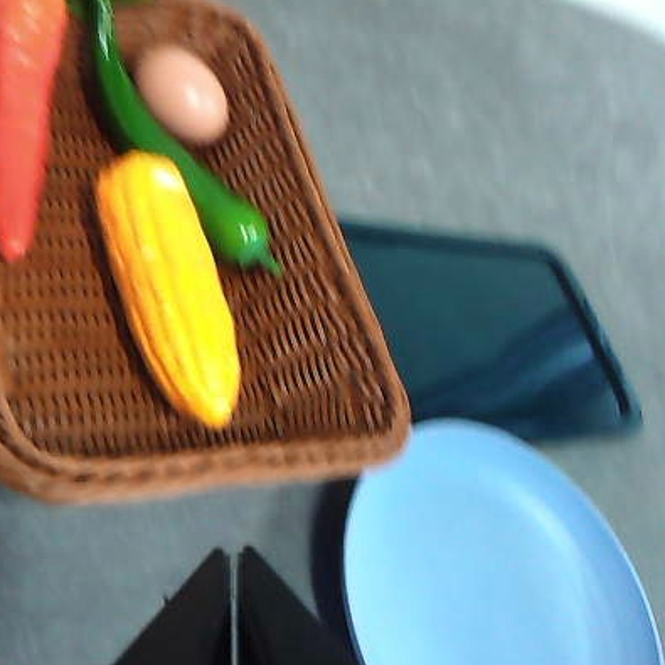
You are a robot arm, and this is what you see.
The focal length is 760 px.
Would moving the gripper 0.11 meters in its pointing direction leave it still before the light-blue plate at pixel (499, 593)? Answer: Yes.
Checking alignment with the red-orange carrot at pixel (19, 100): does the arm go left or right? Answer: Left.
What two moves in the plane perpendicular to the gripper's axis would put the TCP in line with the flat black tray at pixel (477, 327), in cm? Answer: Right by 16.0 centimeters, then down by 7.2 centimeters.
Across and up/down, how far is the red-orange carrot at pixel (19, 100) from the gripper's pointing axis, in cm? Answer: Left by 10.0 centimeters, then up by 7.0 centimeters.
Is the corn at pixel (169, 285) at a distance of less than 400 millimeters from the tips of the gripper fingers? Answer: Yes.
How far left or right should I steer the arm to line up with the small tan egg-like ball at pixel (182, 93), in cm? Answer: Left by 2.9 centimeters.
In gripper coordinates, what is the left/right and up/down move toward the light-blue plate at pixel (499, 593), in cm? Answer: Right by 13.8 centimeters, then down by 17.4 centimeters.
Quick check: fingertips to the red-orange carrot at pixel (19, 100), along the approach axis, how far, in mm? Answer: 269 millimeters.
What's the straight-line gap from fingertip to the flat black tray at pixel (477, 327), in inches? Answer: 16.7 inches.
